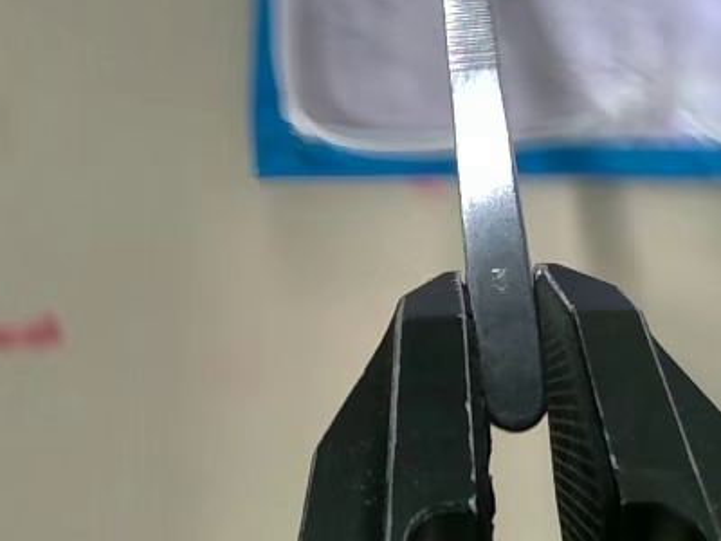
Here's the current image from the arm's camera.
What depth does the camera see the slim flat silver instrument @ [480, 125] at?
That's 10.5 centimetres.
I'd like the distance from the camera to the point at [437, 348].
Approximately 7.4 centimetres.
Estimate depth: the point at [42, 282].
Roughly 16.6 centimetres.
Estimate how far from the lens the point at [485, 26] is.
12.5 centimetres.
How much greater is the camera distance to the point at [709, 220] than to the point at [602, 332]?
Approximately 7.8 centimetres.
Is the gap between the camera and the point at [664, 188] smaller than 8.8 centimetres?
no
Compute the depth of the point at [675, 395] in camera coordinates.
Depth: 6.7 centimetres.
